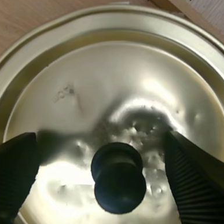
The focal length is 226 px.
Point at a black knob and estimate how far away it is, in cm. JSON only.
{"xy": [118, 178], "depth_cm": 9.6}
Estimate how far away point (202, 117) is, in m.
0.126
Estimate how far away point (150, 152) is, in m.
0.123
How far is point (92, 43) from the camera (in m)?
0.123
